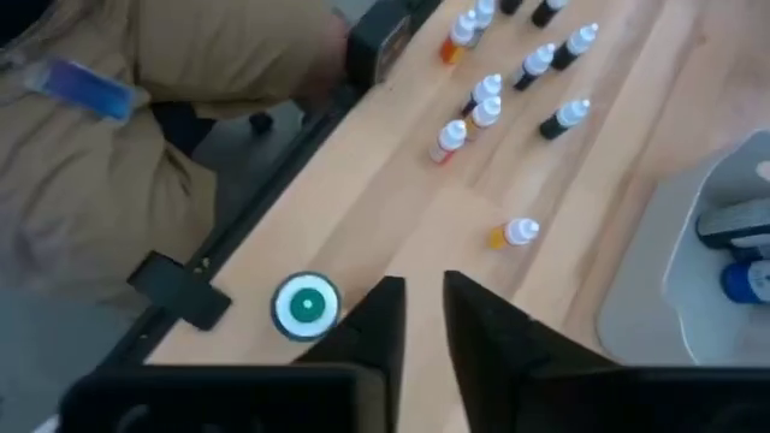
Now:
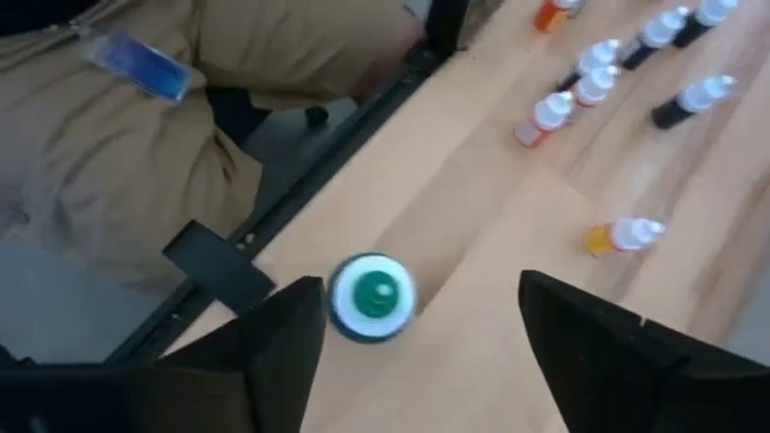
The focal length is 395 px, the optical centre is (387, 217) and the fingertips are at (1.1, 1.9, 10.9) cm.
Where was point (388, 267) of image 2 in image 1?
[315, 284]
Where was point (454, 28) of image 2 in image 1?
[368, 68]
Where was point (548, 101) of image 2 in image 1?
[448, 128]
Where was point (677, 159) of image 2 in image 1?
[561, 164]
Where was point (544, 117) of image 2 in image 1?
[446, 141]
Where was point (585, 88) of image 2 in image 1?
[479, 114]
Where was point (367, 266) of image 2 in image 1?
[300, 284]
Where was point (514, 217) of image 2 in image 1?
[431, 223]
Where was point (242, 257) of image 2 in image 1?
[200, 280]
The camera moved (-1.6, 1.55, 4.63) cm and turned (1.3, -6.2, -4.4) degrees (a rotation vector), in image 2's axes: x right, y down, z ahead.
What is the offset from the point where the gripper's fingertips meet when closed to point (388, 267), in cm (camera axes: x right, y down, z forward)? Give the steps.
Same point in image 1: (315, 284)
Lens distortion: small
Without the rotation = (315, 284) rotated by (-1.3, 6.2, 4.4) degrees = (353, 288)
Parallax in x = 353 - 388 = -35 px
Pixels from centre = 353 - 387 = -34 px
Depth = (focal length × move right - pixels from centre × move ahead) / parallax = (395 × (-1.6) - (-34) × 4.63) / (-35) = (-632 - (-157.42)) / (-35) = -474.58 / (-35) = 13.6 cm
Right of the camera = (x - centre x) × depth / focal length = (388 - 387) × 13.6 / 395 = 0.0 cm
Down from the camera = (y - centre y) × depth / focal length = (267 - 217) × 13.6 / 395 = 1.7 cm
Offset = (right, down, depth) - fingertips = (0.0, 1.7, 13.6) - (1.1, 1.9, 10.9) = (-1.1, -0.2, 2.7) cm
Would closing now pinch that exact spot? no
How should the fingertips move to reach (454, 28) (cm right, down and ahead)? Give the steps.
Same point in image 1: (368, 68)
Lens distortion: small
Without the rotation = (368, 68) rotated by (-1.3, 6.2, 4.4) degrees = (422, 78)
Parallax in y = 78 - 28 = 50 px
Pixels from centre = 78 - 217 = -139 px
Depth = (focal length × move down - pixels from centre × move ahead) / parallax = (395 × 1.55 - (-139) × 4.63) / 50 = (612.25 - (-643.57)) / 50 = 1255.82 / 50 = 25.1 cm
Right of the camera = (x - centre x) × depth / focal length = (454 - 387) × 25.1 / 395 = 4.3 cm
Down from the camera = (y - centre y) × depth / focal length = (28 - 217) × 25.1 / 395 = -12.0 cm
Offset = (right, down, depth) - fingertips = (4.3, -12.0, 25.1) - (1.1, 1.9, 10.9) = (3.2, -13.9, 14.2) cm
Would closing now pinch that exact spot? no
